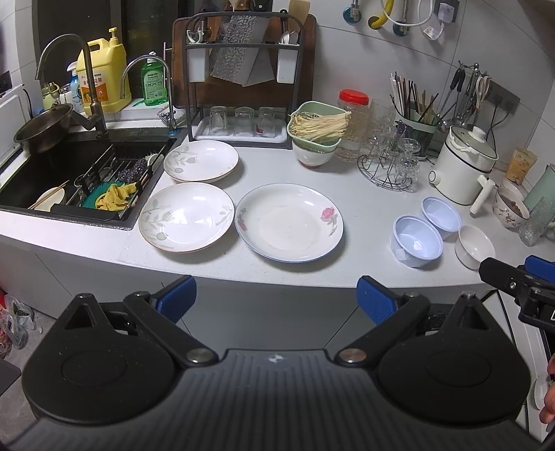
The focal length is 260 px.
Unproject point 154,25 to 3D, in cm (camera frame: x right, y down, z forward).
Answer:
(-44.8, -70.3, 67.6)

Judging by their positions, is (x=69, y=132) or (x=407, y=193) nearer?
(x=407, y=193)

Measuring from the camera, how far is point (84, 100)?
0.71 meters

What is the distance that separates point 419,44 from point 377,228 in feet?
2.04

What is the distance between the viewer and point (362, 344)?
0.214 feet

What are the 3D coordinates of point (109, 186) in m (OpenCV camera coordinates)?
(-0.501, -0.094, 0.661)

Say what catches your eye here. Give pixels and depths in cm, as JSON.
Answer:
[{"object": "leaf plate", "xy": [186, 216], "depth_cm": 50.6}, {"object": "counter", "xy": [364, 207], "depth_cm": 57.6}, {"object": "rose plate", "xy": [288, 222], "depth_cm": 51.2}]

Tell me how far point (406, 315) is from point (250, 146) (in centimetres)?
68.9

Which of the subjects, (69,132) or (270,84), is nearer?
(270,84)

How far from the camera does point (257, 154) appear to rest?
2.263 ft

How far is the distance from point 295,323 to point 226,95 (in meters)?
0.63

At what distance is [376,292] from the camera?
120mm

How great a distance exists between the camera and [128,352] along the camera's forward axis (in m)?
0.05

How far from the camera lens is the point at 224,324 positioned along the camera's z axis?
21.39 inches

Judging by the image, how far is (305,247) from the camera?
46.9 cm

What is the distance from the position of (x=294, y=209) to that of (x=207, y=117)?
17.31 inches

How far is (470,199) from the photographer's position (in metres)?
0.62

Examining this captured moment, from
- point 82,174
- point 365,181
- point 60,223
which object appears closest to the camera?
point 60,223
